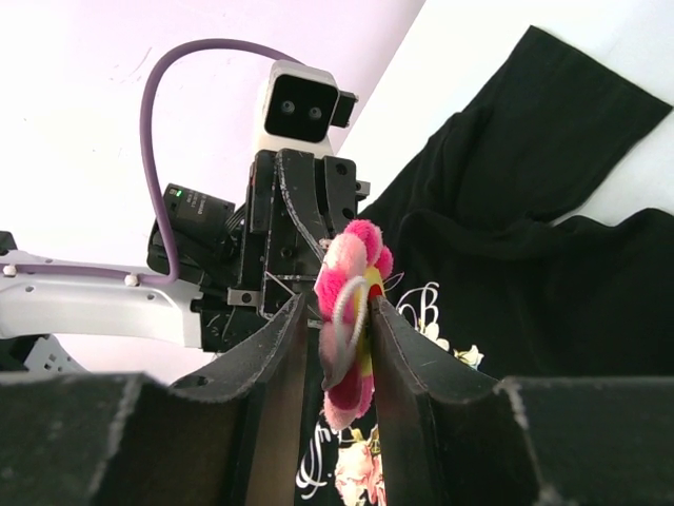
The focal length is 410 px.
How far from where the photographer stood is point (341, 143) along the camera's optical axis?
0.721m

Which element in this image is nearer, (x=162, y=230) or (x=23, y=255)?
(x=162, y=230)

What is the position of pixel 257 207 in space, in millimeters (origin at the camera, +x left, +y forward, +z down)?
(50, 246, -29)

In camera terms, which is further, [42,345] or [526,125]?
[42,345]

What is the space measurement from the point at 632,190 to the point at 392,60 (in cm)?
52.1

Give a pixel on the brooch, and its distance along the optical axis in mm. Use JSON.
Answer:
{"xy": [353, 264], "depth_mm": 140}

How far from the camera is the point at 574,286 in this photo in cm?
24.4

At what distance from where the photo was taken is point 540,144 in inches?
12.44

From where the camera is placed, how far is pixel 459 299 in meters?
0.325

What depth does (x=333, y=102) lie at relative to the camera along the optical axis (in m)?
0.263

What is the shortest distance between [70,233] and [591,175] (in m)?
0.757

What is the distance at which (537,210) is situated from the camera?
29.1cm

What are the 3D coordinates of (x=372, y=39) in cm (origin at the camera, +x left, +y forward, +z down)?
(-5.0, 66.7, -35.2)

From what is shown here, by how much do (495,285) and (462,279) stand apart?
0.110 ft

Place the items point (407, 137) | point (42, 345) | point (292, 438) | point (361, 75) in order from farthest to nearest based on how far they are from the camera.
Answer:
point (361, 75), point (407, 137), point (42, 345), point (292, 438)

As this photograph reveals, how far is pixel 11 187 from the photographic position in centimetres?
64.2

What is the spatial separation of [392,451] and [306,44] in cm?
68.1

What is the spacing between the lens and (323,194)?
0.798ft
